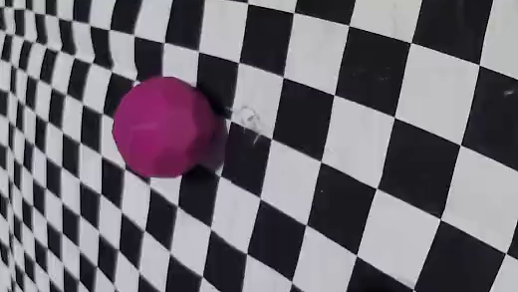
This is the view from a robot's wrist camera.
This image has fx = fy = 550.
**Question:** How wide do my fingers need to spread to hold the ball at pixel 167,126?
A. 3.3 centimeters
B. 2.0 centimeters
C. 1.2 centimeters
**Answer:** A. 3.3 centimeters

